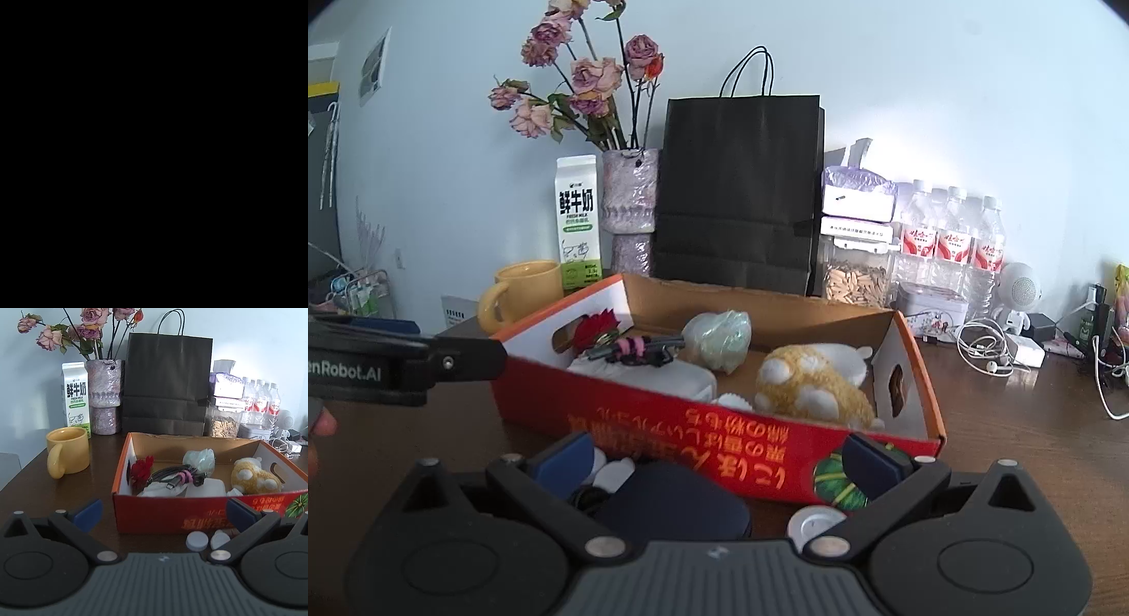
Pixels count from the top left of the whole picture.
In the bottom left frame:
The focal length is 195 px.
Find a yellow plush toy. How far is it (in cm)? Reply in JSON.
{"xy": [254, 478], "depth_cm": 32.5}
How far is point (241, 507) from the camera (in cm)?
11.4
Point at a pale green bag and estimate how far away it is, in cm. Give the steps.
Pixel: (199, 459)
Opposite edges: (182, 460), (214, 463)
Apparent size = √((214 − 182)² + (463 − 460)²) = 32 px
Actual size ≈ 6.6 cm
Distance = focal length × actual size / apparent size = 195 × 6.6 / 32 = 40.2 cm
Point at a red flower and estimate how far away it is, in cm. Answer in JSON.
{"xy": [141, 470], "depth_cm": 32.7}
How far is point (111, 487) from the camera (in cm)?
35.5
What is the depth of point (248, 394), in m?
0.64
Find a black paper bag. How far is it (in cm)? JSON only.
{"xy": [167, 382], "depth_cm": 55.7}
